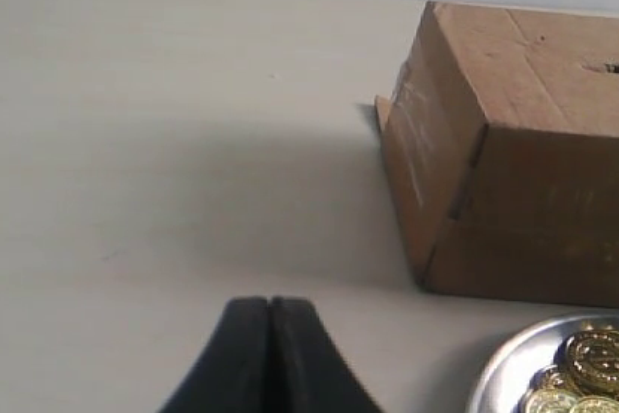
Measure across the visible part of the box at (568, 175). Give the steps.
True span ≈ 16.1 cm
Endpoints: (559, 301), (581, 17)
Span in pixels = sqrt((581 - 559)^2 + (301 - 17)^2) = 285 px
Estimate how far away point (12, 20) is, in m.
0.57
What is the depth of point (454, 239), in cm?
35.4
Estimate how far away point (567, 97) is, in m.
0.35
